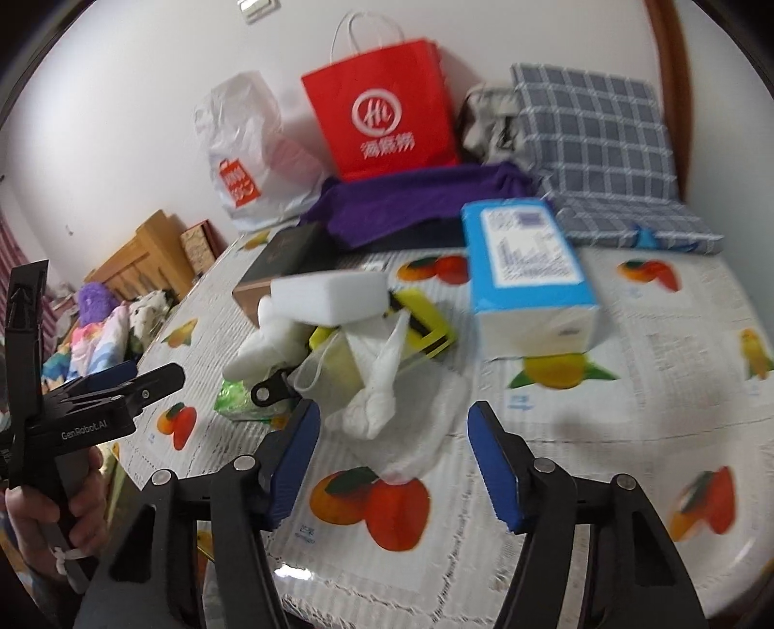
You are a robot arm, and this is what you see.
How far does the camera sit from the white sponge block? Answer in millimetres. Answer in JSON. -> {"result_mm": 176}
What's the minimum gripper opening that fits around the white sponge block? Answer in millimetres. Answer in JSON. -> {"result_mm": 34}
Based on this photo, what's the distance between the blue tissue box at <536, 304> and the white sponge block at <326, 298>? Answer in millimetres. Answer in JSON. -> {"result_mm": 132}
